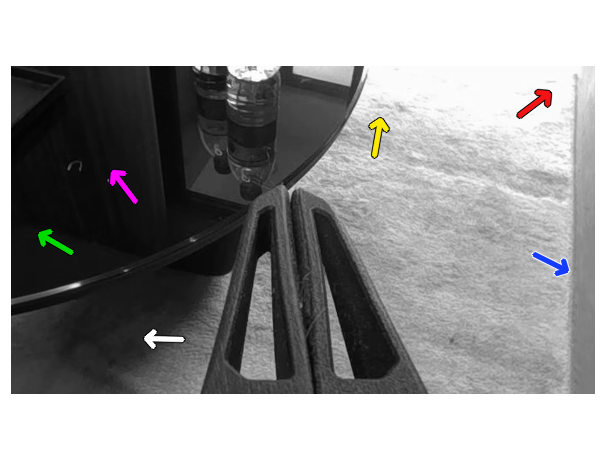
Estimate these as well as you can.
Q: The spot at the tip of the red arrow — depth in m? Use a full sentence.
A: The camera sees the spot at the tip of the red arrow at a depth of 1.463 m.
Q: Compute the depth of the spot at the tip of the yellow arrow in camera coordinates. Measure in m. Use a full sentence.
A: The depth of the spot at the tip of the yellow arrow is 1.324 m.
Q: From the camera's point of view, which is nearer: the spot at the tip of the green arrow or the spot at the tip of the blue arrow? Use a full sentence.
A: For the spot at the tip of the green arrow versus the spot at the tip of the blue arrow, closer to the camera is the spot at the tip of the green arrow.
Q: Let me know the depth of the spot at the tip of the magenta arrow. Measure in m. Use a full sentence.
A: The z-distance from the camera to the spot at the tip of the magenta arrow is 0.519 m.
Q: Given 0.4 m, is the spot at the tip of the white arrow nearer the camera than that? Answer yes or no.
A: No
